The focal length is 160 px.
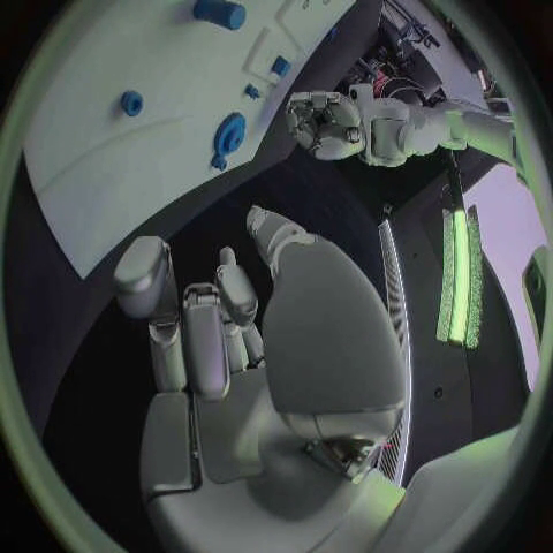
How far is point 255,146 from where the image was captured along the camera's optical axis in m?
0.324

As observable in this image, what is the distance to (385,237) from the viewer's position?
210.6cm

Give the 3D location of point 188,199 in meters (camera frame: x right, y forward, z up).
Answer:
(-0.153, 0.244, 0.111)

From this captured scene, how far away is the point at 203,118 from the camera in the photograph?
0.447ft

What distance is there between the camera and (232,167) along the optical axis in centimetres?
30.1

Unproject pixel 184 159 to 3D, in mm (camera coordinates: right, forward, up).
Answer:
(-114, 161, 122)

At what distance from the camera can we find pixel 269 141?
1.212ft

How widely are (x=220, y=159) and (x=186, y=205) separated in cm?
9.5

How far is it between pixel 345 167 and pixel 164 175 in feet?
8.699

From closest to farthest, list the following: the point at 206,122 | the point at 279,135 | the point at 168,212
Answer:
the point at 206,122 < the point at 168,212 < the point at 279,135

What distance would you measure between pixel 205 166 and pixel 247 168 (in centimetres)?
20.4

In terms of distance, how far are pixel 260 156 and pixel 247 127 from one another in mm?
187

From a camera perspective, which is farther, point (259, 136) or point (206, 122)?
point (259, 136)

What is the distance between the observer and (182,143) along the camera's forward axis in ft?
0.452

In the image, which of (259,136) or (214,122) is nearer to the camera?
(214,122)

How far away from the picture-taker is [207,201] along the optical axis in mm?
321

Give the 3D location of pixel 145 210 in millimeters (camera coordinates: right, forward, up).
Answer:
(-162, 151, 68)

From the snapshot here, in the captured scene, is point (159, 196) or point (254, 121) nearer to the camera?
point (159, 196)

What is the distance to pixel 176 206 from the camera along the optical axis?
0.224m

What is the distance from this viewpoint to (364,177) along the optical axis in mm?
2043

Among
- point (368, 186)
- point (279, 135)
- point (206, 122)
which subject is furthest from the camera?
point (368, 186)

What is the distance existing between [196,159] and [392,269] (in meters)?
2.323

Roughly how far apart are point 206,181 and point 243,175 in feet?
0.578
